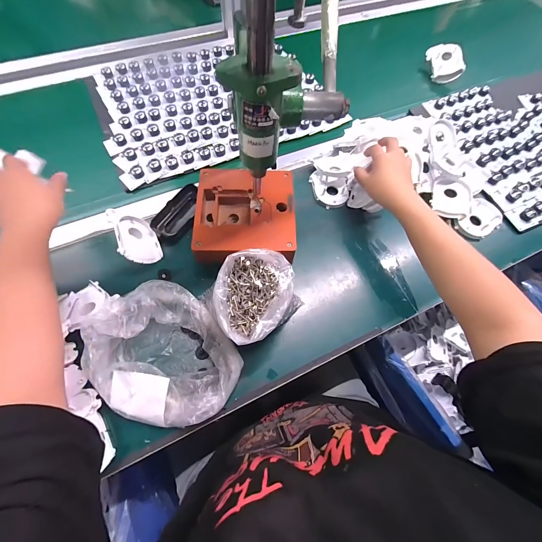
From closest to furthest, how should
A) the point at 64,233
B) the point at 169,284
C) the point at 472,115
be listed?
the point at 169,284
the point at 64,233
the point at 472,115

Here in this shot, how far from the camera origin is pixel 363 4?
2.938 ft

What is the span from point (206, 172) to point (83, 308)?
277mm

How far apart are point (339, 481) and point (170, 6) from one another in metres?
1.600

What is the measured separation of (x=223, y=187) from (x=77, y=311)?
0.281 m

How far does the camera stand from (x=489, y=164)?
1.798 feet

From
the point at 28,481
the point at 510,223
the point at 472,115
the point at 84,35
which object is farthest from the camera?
the point at 84,35

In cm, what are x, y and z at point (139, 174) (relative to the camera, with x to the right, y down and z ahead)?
(-24.6, -18.0, 49.8)

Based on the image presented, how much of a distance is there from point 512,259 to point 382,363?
306 mm

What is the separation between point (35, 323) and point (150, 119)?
1.582 feet

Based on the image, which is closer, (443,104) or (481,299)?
(481,299)

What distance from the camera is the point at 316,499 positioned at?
0.203m

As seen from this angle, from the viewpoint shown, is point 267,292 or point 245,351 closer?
point 267,292

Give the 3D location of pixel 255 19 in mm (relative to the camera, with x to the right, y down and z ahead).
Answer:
(-12, -186, 197)

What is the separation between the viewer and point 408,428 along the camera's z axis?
53.0 cm

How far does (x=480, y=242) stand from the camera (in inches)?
19.21

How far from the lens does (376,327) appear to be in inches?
16.35

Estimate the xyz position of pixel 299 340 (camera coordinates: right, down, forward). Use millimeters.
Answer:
(43, 106, 406)

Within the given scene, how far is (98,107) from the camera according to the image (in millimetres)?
578

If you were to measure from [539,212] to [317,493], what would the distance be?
62.1 centimetres

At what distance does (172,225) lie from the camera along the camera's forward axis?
18.57 inches

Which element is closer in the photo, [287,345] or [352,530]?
[352,530]

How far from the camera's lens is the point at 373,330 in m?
0.414
